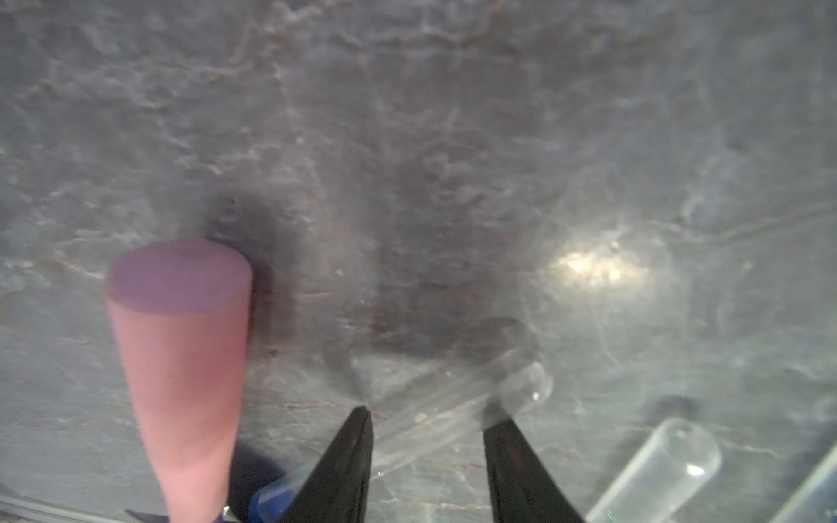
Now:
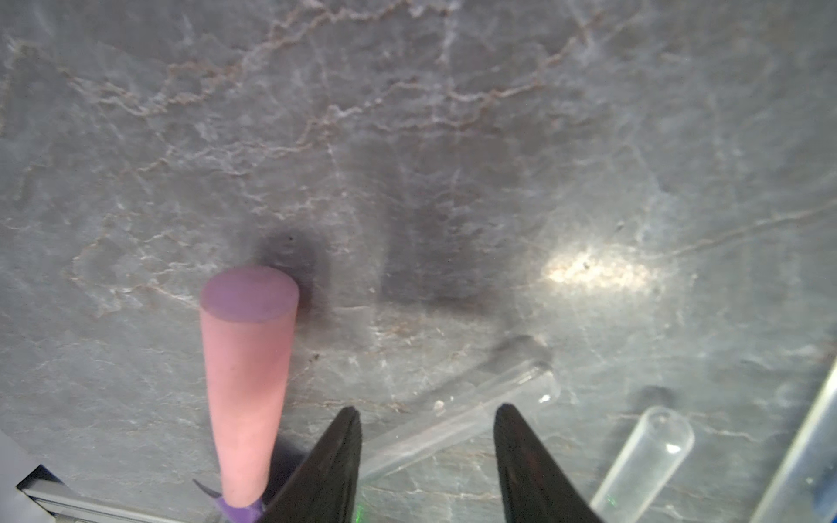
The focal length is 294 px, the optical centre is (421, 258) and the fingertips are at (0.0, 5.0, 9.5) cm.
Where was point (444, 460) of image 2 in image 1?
[424, 469]
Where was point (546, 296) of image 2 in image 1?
[558, 286]
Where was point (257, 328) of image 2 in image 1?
[198, 318]
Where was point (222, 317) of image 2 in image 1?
[143, 308]
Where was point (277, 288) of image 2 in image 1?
[220, 266]
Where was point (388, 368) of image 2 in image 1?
[361, 367]
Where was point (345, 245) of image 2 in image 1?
[303, 212]
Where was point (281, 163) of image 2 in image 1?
[212, 91]
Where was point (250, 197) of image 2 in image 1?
[172, 142]
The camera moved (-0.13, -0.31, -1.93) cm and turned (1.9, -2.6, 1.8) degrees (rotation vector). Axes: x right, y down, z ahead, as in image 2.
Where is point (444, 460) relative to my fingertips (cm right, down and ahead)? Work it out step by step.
Same point in image 1: (424, 469)
Lens distortion: small
Without the rotation = (424, 469) rotated by (-1.9, 2.6, -1.8) degrees = (445, 484)
Disparity in y = 484 − 460 = 24 px
Pixels from centre = 484 − 258 = 226 px
Depth = (focal length × move down − pixels from centre × move ahead) / disparity = (294 × (-0.31) − 226 × (-1.93)) / 24 = (-91.14 − (-436.18)) / 24 = 345.04 / 24 = 14.4 cm
Right of the camera ≈ 1.1 cm
Down from the camera ≈ 9.3 cm
From the fingertips = (right, down, depth) − fingertips = (1.1, 9.3, 14.4) − (0.0, 5.0, 9.5) = (1.1, 4.3, 4.9) cm
Is that point where the fingertips would close? no
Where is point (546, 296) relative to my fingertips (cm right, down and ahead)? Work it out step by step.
Same point in image 1: (558, 286)
Lens distortion: small
Without the rotation = (558, 286) rotated by (-1.9, 2.6, -1.8) degrees = (576, 292)
Disparity in x = 576 − 546 = 30 px
Pixels from centre = 576 − 421 = 155 px
Depth = (focal length × move right − pixels from centre × move ahead) / disparity = (294 × (-0.13) − 155 × (-1.93)) / 30 = (-38.22 − (-299.15)) / 30 = 260.93 / 30 = 8.7 cm
Right of the camera = (x − centre x) × depth / focal length = (546 − 421) × 8.7 / 294 = 3.7 cm
Down from the camera = (y − centre y) × depth / focal length = (296 − 258) × 8.7 / 294 = 1.1 cm
From the fingertips = (right, down, depth) − fingertips = (3.7, 1.1, 8.7) − (0.0, 5.0, 9.5) = (3.7, -3.9, -0.8) cm
Is that point where the fingertips would close? no
